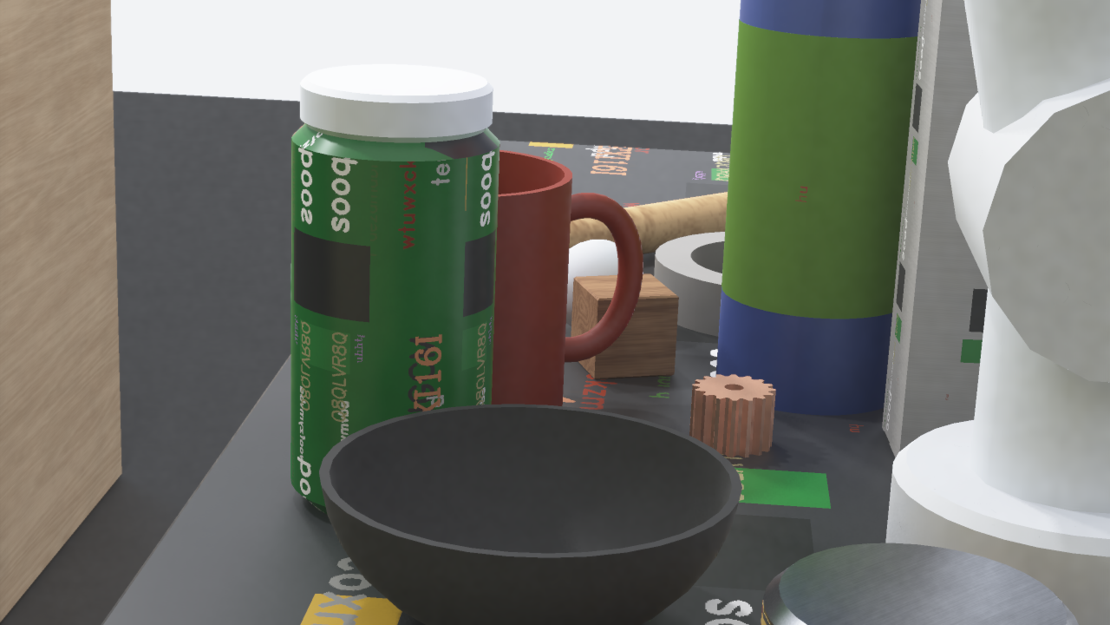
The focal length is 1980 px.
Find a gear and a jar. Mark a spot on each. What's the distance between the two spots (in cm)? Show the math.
Gear: pixel (733, 414), depth ≈ 73.2 cm
Jar: pixel (388, 252), depth ≈ 62.9 cm
Gap in the image plane ≈ 13.1 cm
Depth gap = 73.2 - 62.9 = 10.3 cm
Distance = √(gap in the image plane² + depth gap²) = √(13.1² + 10.3²) = 16.7 cm
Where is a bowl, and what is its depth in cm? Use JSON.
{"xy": [528, 507], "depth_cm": 64.2}
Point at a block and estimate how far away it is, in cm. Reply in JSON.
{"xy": [641, 333], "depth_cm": 81.9}
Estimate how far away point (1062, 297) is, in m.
0.571
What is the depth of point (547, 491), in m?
0.644
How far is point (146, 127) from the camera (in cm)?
494.2
